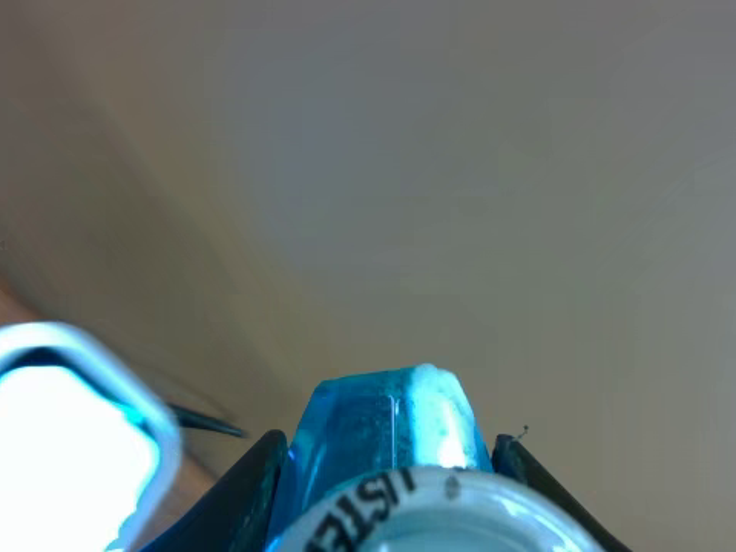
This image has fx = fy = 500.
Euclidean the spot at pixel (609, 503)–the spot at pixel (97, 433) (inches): 13
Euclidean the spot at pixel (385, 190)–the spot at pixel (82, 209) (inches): 5
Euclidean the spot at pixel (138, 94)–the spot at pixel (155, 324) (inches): 5
